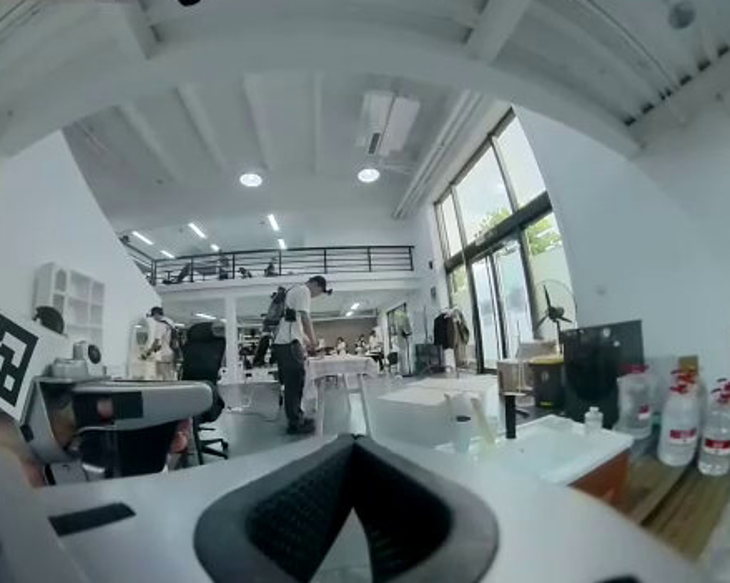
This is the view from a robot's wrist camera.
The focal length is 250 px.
farther from camera: the spot at pixel <195, 110> than the spot at pixel <561, 195>?
=> yes
Which is nearer to the camera, would you say: the spot at pixel <494, 301> or the spot at pixel <335, 263>?
=> That would be the spot at pixel <494, 301>.
distance camera the spot at pixel <306, 230>
Report lengths in m.
=> 6.96 m.
dist the spot at pixel <494, 301> to the spot at pixel <195, 110>? Report lengths in m.
=> Around 7.27 m.
From this vantage point, how far off is the spot at pixel <180, 205>? Report lengths in m.
=> It's roughly 6.11 m from the lens.
